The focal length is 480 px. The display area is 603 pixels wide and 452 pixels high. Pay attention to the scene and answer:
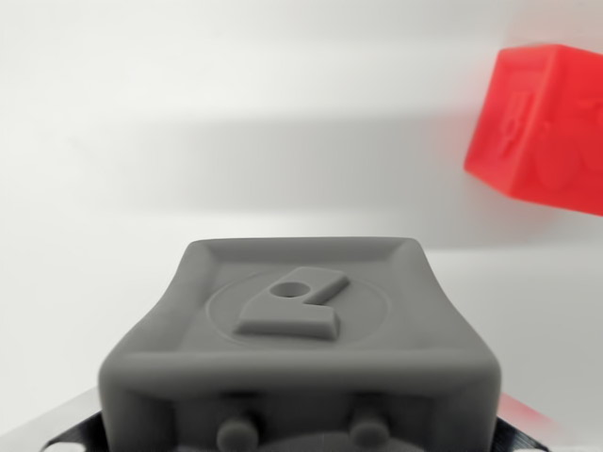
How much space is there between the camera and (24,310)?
24.5 cm

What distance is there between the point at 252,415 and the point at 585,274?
220 mm

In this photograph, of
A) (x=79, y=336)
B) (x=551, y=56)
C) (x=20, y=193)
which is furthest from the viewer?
(x=79, y=336)

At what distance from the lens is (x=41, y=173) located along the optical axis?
22.5 cm

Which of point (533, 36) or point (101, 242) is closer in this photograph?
point (533, 36)

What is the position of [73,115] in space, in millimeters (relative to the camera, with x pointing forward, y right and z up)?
(218, -107, 51)

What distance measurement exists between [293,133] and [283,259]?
123 millimetres

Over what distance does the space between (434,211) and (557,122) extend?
0.073 metres

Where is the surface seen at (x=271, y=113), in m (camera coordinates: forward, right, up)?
(0.216, -0.017, 0.052)

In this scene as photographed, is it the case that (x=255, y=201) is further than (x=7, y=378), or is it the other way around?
(x=7, y=378)

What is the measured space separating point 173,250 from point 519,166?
15.9 cm

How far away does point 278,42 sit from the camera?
0.682 feet

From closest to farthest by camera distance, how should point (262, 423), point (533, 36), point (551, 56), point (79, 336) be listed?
point (262, 423)
point (551, 56)
point (533, 36)
point (79, 336)

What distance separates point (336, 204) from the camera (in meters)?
0.228

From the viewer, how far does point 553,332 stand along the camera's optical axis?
0.810 feet

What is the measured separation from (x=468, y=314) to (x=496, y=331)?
0.059ft

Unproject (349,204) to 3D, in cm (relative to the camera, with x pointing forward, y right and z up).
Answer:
(22.8, 1.9, 1.1)

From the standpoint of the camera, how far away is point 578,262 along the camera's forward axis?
9.28 inches

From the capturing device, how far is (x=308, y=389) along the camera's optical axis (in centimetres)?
7.0

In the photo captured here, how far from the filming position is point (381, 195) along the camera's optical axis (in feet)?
0.744

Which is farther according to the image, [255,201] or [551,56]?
[255,201]

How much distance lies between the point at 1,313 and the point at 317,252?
0.702ft

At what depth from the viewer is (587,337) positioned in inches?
9.75
